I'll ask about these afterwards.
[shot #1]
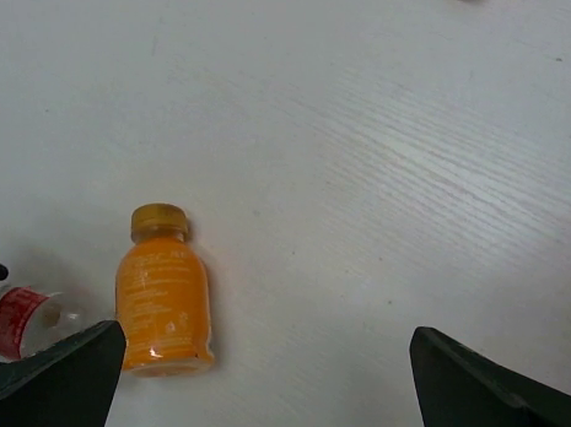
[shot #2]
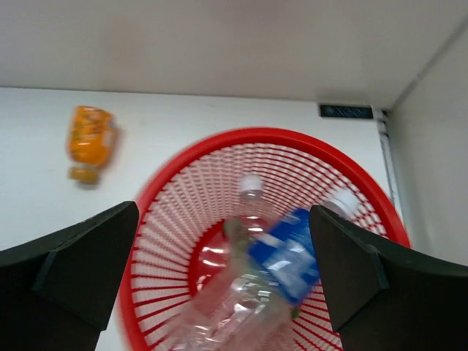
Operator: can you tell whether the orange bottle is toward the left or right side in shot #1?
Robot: left
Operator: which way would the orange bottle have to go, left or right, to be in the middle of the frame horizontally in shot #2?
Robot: right
